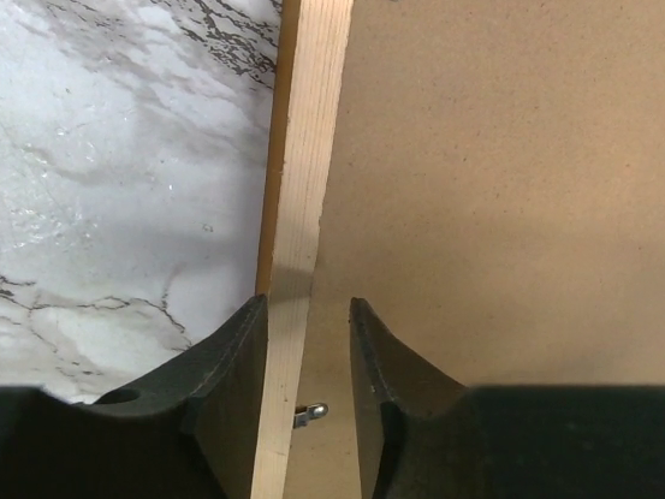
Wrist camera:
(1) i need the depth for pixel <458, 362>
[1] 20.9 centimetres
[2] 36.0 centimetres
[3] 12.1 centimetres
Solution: [1] 20.9 centimetres
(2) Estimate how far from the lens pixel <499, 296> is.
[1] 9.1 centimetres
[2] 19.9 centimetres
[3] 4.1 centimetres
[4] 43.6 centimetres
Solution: [2] 19.9 centimetres
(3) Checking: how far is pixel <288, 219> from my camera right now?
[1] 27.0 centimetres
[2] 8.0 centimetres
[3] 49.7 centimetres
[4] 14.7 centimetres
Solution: [4] 14.7 centimetres
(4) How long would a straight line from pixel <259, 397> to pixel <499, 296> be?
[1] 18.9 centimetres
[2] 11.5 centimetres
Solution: [2] 11.5 centimetres
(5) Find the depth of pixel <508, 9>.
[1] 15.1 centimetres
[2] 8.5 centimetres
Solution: [1] 15.1 centimetres
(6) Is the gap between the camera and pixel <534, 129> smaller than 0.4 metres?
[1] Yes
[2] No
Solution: [1] Yes
